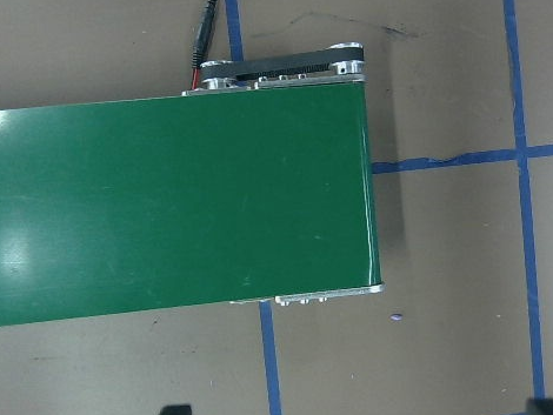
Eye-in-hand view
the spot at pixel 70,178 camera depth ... 39 cm
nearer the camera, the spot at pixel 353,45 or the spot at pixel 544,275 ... The spot at pixel 353,45
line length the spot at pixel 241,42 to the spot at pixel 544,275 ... 33 cm
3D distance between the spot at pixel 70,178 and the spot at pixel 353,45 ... 22 cm
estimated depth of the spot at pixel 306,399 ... 47 cm
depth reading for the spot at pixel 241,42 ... 45 cm
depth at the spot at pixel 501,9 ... 46 cm
